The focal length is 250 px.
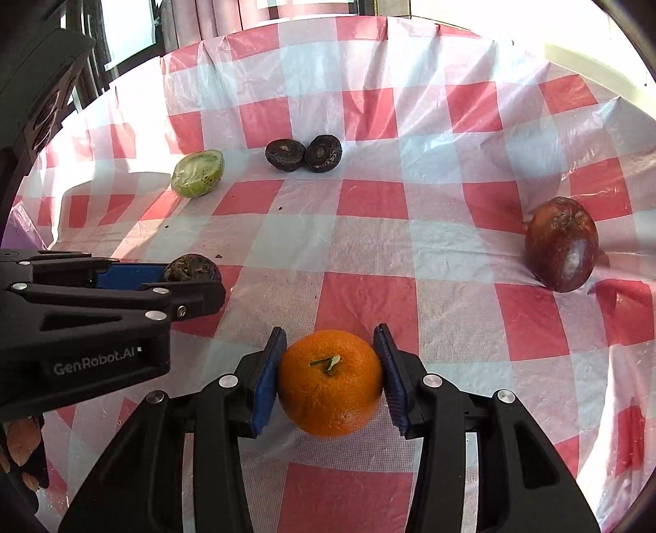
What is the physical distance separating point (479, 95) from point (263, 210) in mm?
240

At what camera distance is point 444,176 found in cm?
21.0

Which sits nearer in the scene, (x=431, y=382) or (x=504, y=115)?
(x=431, y=382)

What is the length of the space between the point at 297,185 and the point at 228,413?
20.2 centimetres

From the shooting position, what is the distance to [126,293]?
6.8cm

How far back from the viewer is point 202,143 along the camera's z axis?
0.24m

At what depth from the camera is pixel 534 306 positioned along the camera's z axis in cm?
12.9

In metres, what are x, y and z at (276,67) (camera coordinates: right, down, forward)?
(-0.052, -0.206, 0.188)

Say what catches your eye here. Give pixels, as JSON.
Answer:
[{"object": "wrinkled reddish-brown fruit", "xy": [561, 244]}]

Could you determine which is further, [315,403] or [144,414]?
[315,403]

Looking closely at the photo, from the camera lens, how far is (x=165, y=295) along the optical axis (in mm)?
85

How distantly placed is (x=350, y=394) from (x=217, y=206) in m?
0.21

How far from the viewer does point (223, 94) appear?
20.6 cm

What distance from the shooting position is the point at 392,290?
14.7 cm

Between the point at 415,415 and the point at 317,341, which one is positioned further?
the point at 317,341

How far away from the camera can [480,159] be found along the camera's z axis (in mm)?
195

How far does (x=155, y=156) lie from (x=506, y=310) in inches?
15.80

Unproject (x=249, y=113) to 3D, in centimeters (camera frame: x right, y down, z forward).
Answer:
(-8.6, -17.2, 22.4)
